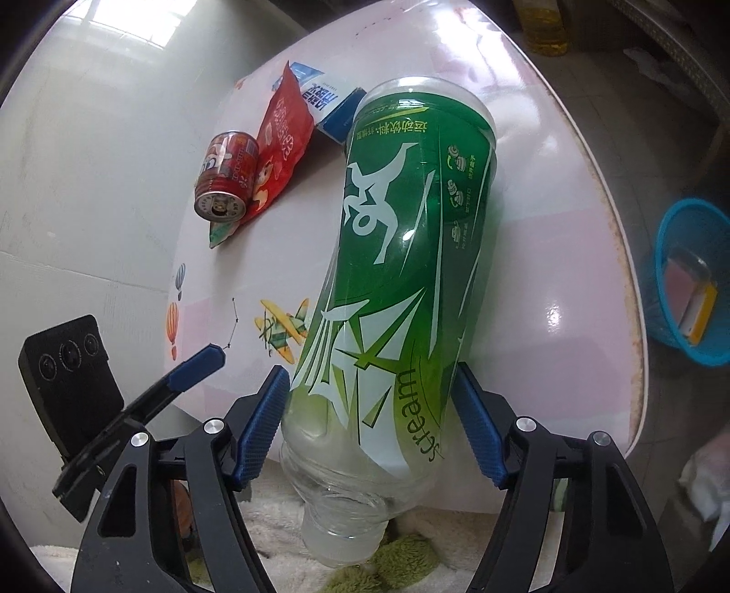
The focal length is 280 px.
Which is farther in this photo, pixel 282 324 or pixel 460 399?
pixel 282 324

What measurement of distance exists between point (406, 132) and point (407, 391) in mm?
87

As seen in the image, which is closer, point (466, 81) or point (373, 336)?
point (373, 336)

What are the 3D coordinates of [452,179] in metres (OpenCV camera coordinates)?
(0.027, -0.042, 0.089)

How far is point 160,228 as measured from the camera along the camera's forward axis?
444mm

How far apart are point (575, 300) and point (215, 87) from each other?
0.896m

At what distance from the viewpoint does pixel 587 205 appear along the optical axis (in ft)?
0.336

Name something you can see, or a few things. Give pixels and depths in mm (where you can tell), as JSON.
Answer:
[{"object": "red can", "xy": [224, 179], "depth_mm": 235}, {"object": "red snack bag", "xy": [281, 132], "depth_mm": 235}, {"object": "glossy round table", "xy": [538, 192], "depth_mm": 118}, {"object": "blue-and-white carton", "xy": [333, 106], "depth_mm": 178}, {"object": "blue basket", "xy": [684, 292]}, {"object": "green bottle", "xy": [402, 255], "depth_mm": 85}]

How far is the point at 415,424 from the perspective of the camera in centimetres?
8.1

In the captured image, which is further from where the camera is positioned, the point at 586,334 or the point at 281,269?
the point at 281,269

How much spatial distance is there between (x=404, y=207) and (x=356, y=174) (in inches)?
0.94

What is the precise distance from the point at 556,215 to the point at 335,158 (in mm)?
175

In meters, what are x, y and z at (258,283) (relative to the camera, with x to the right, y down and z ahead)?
(-0.103, -0.014, 0.236)

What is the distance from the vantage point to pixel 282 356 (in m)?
0.199

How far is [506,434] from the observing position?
0.222 feet

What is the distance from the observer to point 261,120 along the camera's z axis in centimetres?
33.7

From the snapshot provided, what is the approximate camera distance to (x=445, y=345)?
9.0cm

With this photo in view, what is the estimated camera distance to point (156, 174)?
42.5 centimetres
